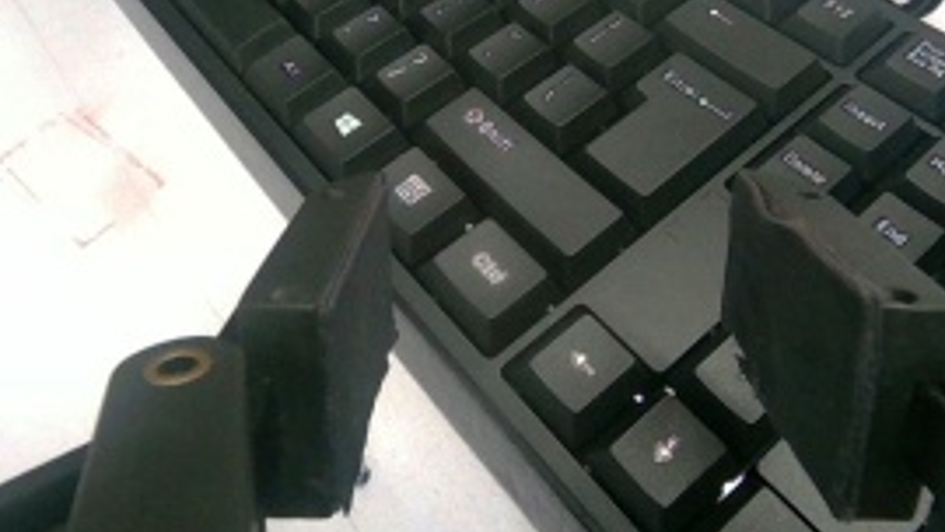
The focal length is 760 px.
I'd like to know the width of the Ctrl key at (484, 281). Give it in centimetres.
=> My estimate is 1.8 cm.
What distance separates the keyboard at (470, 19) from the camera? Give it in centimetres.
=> It's about 17.7 cm away.
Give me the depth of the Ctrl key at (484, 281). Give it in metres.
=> The depth is 0.137 m.
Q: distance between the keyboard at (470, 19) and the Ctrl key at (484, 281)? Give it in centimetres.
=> About 6.9 cm, straight-line.
